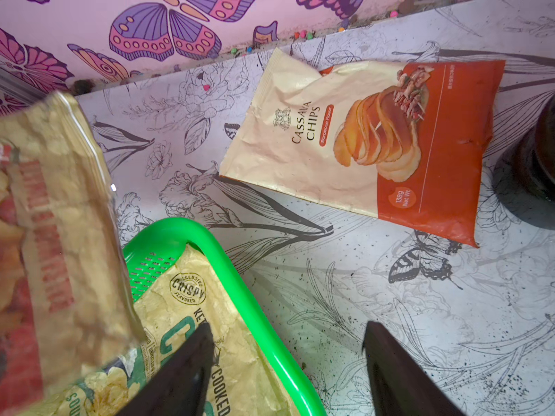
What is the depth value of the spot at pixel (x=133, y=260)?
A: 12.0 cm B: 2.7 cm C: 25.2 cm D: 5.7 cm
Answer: C
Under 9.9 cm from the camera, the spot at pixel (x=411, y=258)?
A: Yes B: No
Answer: B
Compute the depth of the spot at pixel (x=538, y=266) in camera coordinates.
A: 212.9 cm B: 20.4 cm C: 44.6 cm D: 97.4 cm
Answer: B
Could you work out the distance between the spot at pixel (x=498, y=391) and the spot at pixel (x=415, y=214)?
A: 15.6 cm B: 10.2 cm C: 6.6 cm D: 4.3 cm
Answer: A
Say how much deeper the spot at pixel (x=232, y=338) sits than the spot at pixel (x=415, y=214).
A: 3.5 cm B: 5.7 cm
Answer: A
